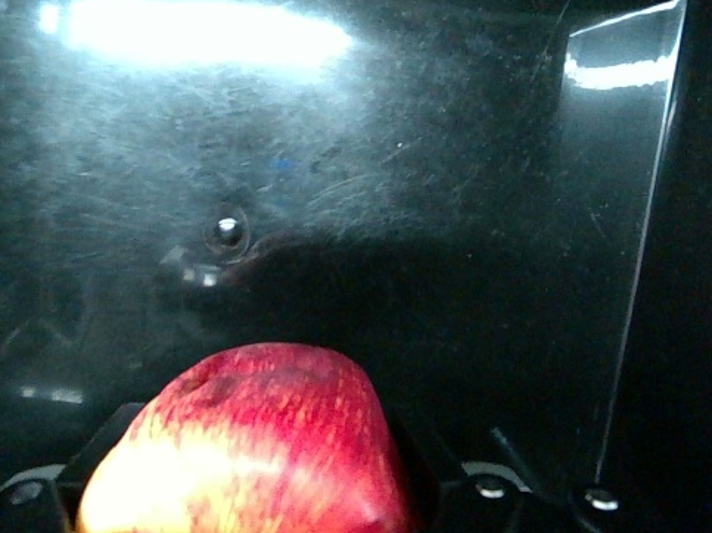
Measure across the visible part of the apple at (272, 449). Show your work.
True size ≈ 5.7 cm
Edge pixels: (112, 449), (395, 449)
Size in pixels = 395 − 112 = 283 px
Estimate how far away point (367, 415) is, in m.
0.121
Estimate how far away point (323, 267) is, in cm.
20.4
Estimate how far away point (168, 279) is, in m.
0.203
